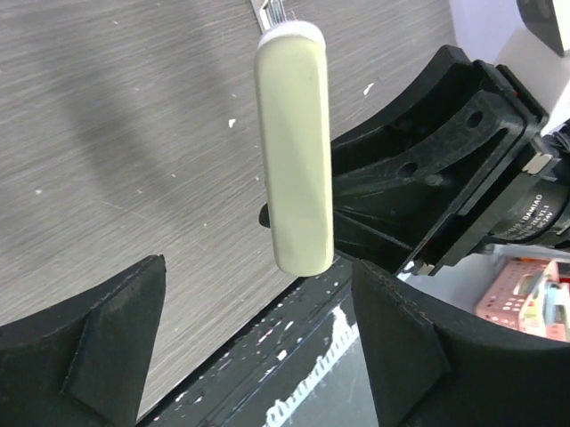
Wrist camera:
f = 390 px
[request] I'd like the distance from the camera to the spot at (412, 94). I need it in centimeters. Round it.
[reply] approx. 20 centimeters
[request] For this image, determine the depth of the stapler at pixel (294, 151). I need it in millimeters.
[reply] approx. 155 millimeters
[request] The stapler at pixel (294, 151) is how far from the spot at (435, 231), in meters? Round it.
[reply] approx. 0.08 meters
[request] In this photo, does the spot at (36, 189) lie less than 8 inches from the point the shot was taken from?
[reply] nope
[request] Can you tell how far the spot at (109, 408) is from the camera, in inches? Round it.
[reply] approx. 4 inches
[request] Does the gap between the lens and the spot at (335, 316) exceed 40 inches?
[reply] nope
